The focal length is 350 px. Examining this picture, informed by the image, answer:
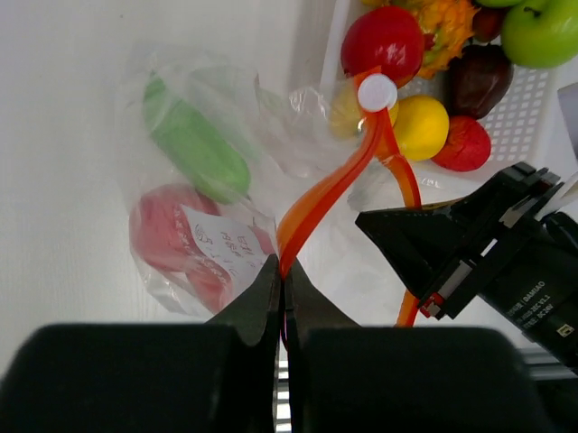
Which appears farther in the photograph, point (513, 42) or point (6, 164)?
point (6, 164)

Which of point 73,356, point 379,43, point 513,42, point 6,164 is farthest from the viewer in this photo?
point 6,164

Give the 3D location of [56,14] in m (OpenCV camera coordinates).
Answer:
(-0.263, -0.230, 0.391)

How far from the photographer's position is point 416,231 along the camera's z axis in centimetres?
24.2

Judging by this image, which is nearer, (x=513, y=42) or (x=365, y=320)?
(x=513, y=42)

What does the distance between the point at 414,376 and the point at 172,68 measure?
0.454 meters

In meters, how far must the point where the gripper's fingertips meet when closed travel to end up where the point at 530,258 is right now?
0.136

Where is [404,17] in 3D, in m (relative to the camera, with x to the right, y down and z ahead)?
(0.102, -0.181, 0.312)

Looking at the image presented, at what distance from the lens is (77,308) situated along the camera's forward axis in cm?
42.4

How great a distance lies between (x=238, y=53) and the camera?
0.423m

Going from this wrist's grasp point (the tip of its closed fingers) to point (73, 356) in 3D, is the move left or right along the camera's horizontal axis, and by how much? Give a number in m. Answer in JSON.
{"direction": "left", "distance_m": 0.017}

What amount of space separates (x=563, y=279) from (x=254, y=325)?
180 millimetres

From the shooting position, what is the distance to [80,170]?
41.0 cm

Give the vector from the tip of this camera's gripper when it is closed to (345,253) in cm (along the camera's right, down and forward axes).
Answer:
(7.5, 2.6, 32.0)

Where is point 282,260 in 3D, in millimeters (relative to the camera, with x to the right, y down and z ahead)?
(-3, 14, 126)

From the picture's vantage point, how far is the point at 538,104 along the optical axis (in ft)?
1.288

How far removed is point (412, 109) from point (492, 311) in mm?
330

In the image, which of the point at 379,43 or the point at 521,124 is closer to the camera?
the point at 379,43

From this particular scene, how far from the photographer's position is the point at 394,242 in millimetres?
259

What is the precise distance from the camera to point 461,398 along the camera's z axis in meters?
0.029

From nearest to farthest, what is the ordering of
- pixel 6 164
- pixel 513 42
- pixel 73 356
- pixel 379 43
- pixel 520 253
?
pixel 73 356
pixel 520 253
pixel 379 43
pixel 513 42
pixel 6 164

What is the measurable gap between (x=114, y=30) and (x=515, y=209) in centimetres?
44.3

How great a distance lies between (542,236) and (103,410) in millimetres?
220

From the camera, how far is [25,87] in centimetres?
39.3

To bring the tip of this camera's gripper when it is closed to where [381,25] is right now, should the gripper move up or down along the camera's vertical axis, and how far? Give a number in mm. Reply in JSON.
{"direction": "up", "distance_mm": 191}

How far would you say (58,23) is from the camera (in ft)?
1.286

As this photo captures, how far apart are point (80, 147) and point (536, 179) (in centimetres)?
44.3
